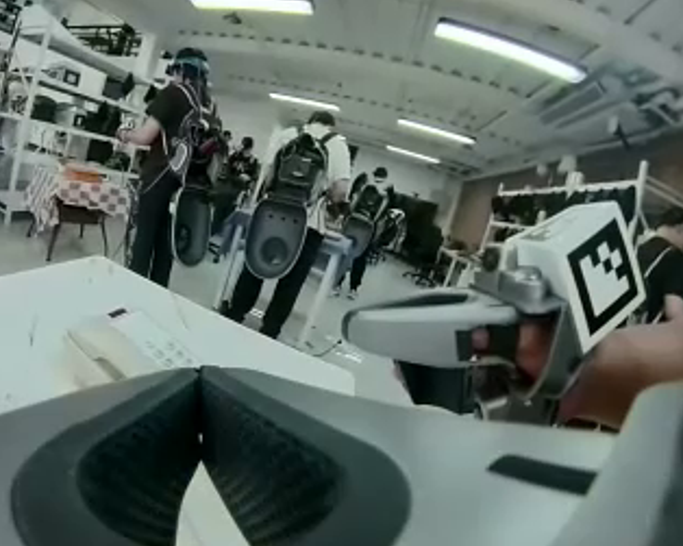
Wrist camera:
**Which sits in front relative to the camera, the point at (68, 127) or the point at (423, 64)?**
The point at (68, 127).

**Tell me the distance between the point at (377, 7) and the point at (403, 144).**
2.80 meters.

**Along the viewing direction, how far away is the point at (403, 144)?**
5.32 meters.

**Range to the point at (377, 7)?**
2.60 meters.

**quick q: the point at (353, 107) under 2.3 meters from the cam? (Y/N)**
N.

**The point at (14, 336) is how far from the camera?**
0.32 meters.

